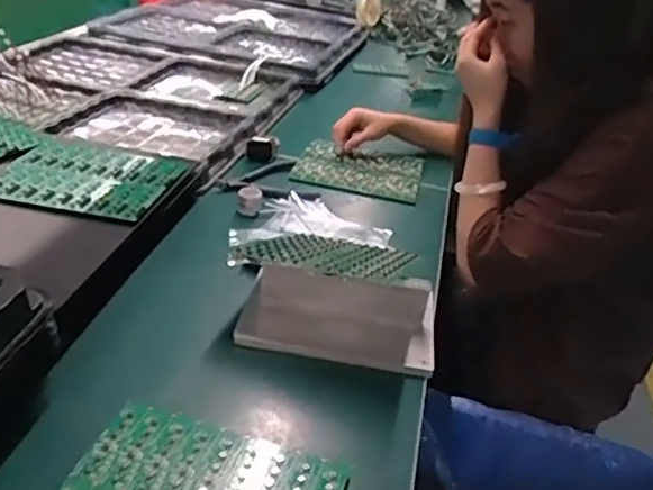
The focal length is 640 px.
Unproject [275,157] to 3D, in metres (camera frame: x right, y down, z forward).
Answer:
(-0.083, -0.142, 1.045)

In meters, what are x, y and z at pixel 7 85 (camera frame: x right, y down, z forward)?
(-0.540, -0.269, 1.077)

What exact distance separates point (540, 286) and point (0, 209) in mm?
641

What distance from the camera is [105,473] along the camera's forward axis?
0.482m

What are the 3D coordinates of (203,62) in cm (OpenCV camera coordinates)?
(-25.3, -37.7, 131.9)

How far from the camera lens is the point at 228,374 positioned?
0.634 m

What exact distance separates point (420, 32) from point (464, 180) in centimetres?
121.0

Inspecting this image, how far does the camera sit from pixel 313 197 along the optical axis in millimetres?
919

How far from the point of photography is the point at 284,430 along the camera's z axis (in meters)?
0.550

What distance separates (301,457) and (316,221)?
41.5 centimetres

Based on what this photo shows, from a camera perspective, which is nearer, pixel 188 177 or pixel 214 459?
pixel 214 459

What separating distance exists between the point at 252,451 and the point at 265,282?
0.208 meters

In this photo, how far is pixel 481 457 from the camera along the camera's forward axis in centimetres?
83.5

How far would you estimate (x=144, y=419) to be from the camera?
0.529 m

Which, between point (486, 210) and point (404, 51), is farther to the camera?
point (404, 51)

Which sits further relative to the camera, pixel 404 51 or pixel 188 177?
pixel 404 51

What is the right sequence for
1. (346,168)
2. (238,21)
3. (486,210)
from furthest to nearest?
1. (238,21)
2. (346,168)
3. (486,210)

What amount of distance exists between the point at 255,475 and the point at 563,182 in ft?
1.623

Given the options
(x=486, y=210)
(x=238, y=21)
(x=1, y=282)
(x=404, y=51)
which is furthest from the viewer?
(x=404, y=51)

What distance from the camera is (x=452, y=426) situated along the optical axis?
83.1 cm

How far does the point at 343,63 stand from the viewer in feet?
5.131

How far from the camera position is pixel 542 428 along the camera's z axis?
2.638 ft

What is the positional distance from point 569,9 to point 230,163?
51.4cm
